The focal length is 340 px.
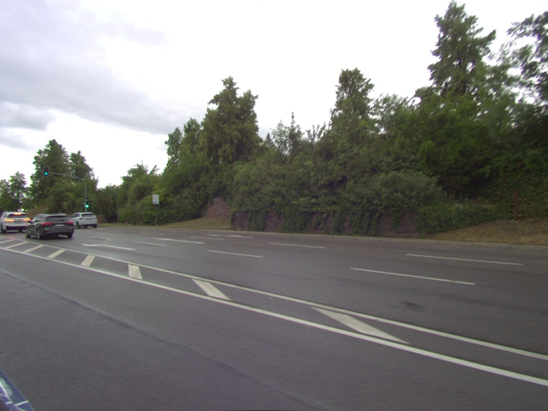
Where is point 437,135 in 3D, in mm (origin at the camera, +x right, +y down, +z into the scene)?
(7823, -3268, 16565)

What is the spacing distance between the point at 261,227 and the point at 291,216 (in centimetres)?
239

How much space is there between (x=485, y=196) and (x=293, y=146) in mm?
11948

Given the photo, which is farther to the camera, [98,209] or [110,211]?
[110,211]

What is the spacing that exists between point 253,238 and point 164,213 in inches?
616

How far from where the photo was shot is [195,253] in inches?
497

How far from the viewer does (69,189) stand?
59.9 meters

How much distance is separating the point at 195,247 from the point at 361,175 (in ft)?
29.1

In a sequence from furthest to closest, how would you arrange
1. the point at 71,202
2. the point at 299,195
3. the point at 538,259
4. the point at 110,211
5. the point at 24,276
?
the point at 110,211
the point at 71,202
the point at 299,195
the point at 538,259
the point at 24,276

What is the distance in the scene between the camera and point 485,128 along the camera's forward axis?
15165mm

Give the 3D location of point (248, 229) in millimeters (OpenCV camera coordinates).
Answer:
(-1620, 1463, 21538)

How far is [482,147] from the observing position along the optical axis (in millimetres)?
15577

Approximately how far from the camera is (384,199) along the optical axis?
15.5 m

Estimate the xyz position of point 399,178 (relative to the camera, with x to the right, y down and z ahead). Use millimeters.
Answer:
(5755, -1185, 15885)

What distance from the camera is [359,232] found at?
16.3 meters

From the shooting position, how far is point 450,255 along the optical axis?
1118cm

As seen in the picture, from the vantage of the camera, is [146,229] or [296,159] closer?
[296,159]

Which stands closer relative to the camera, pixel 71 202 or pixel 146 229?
pixel 146 229

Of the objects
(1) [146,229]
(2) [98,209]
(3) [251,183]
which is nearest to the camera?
(3) [251,183]

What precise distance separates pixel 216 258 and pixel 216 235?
10960mm

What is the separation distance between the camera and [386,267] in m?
9.24

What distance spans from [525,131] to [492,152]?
1.59 m

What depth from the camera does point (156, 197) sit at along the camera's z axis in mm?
32382
